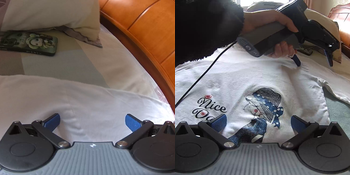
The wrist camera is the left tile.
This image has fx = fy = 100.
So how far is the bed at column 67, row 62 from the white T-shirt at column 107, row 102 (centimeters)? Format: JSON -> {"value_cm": 13.5}
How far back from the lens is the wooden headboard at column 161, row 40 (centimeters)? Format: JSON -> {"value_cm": 36.8}
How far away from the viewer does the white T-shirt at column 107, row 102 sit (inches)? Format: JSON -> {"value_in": 8.9}
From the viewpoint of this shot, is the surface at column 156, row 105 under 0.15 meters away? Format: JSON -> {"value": false}
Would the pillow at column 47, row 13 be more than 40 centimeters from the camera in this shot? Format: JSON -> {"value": false}
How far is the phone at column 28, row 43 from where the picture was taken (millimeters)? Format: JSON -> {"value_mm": 186}
